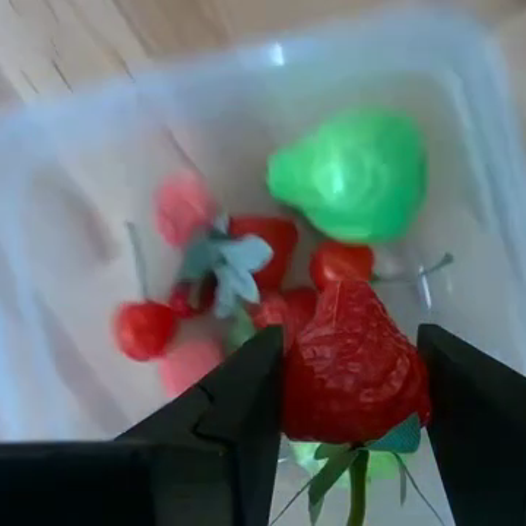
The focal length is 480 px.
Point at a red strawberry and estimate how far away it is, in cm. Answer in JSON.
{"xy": [357, 387], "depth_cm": 8.6}
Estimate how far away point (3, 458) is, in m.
0.034
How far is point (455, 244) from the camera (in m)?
0.210
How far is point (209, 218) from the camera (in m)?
0.197
